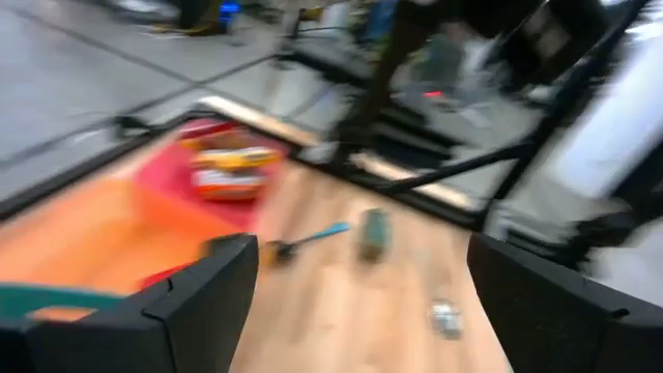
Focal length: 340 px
Tell me how far the end effector's fingertips are from the teal handle near (26, 298).
1) 79 millimeters
2) 569 millimeters
3) 294 millimeters
4) 152 millimeters
3
